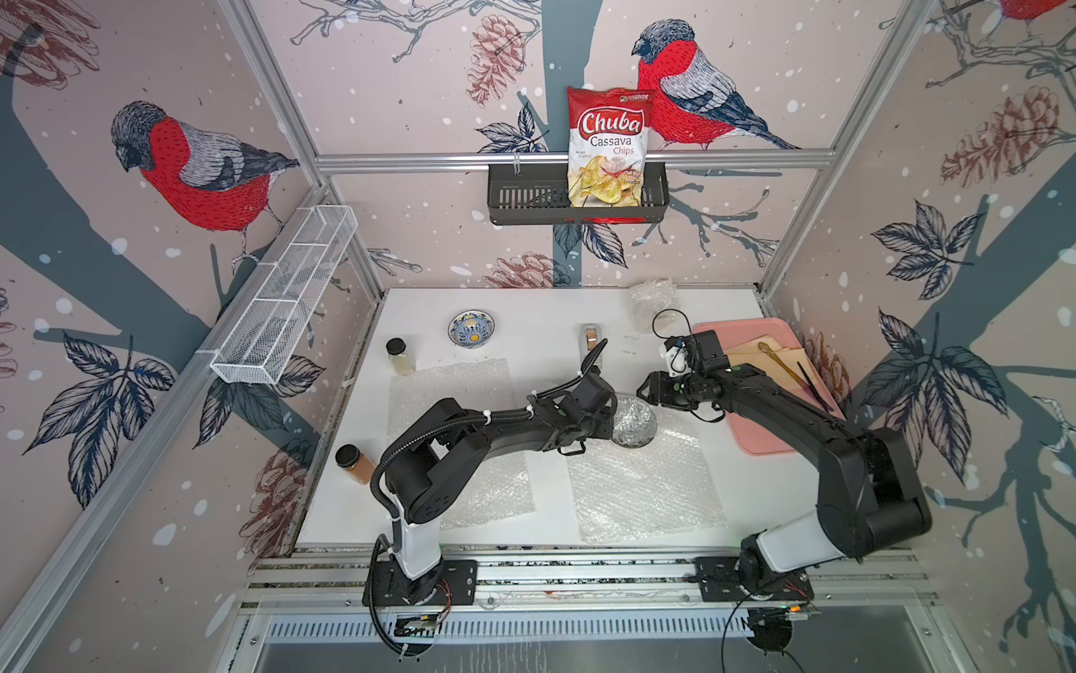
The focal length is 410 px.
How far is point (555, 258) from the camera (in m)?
1.21
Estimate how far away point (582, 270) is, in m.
1.23
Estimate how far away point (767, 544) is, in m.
0.64
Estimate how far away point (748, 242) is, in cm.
115.7
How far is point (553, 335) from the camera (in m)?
1.11
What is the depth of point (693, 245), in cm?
116.7
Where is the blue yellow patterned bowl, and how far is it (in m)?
(469, 328), 1.119 m
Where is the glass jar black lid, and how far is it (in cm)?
(403, 365), 102.1 cm
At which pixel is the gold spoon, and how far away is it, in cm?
(762, 345), 107.9 cm
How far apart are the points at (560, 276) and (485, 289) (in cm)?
23.6
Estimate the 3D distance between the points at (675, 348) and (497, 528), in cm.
50.7
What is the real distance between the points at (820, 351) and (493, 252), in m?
0.90
